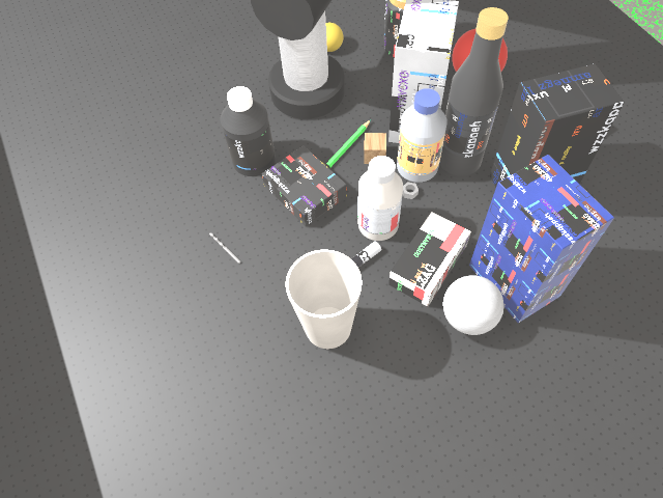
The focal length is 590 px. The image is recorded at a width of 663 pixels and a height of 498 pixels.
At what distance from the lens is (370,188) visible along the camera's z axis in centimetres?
67.3

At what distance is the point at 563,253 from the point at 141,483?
48.2 centimetres

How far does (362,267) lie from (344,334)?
11.1 cm

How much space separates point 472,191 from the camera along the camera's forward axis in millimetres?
782

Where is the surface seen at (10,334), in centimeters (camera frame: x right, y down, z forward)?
(-38.3, 10.2, 70.1)

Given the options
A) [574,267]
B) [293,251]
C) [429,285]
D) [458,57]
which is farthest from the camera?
[458,57]

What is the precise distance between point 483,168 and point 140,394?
52.1cm

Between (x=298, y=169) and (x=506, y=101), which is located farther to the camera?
(x=506, y=101)

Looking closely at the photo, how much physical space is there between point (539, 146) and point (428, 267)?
182mm

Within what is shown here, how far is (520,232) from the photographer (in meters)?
0.59

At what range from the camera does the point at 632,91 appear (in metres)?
0.86

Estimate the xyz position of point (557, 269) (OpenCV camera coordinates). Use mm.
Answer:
(226, 20, 586)

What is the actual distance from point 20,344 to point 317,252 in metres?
0.38

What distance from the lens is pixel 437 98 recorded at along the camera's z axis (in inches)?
27.37

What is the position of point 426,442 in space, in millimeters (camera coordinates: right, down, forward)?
(100, 204, 621)

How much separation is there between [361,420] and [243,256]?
0.824 feet

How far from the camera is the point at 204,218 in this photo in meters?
0.78

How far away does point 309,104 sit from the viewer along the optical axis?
0.83 meters

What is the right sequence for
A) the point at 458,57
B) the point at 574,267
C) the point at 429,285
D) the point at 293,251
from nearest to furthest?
the point at 574,267
the point at 429,285
the point at 293,251
the point at 458,57

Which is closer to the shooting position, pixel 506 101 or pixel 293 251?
pixel 293 251

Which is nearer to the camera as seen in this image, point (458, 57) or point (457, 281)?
point (457, 281)

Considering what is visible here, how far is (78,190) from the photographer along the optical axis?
0.81 metres

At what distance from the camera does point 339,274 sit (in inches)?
25.06
